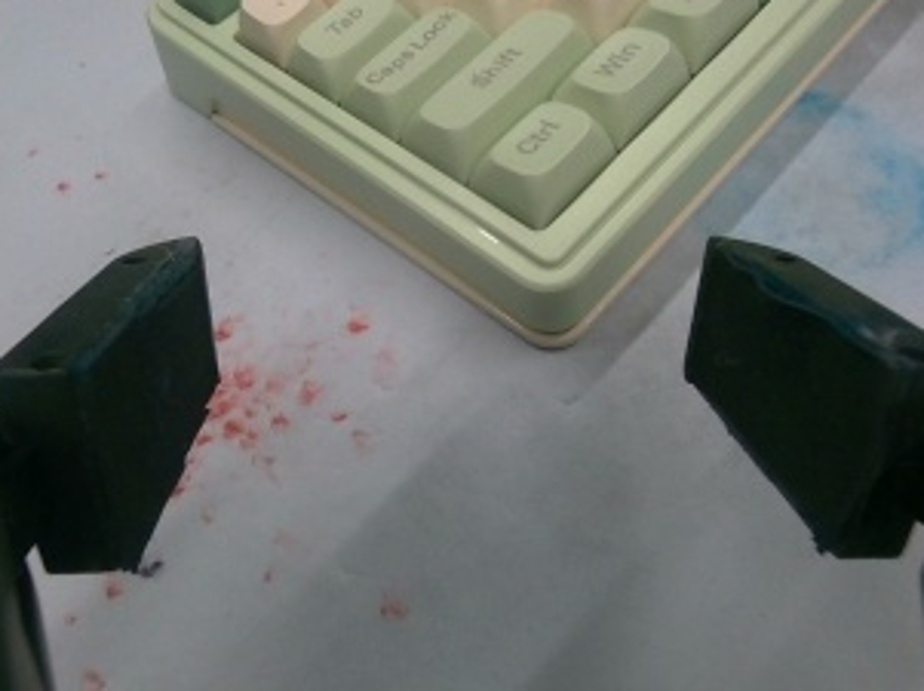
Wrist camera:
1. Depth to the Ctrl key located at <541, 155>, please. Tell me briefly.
The distance between the lens and the Ctrl key located at <541, 155> is 12 centimetres.
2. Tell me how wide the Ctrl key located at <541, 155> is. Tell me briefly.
The width across the Ctrl key located at <541, 155> works out to 2 centimetres.
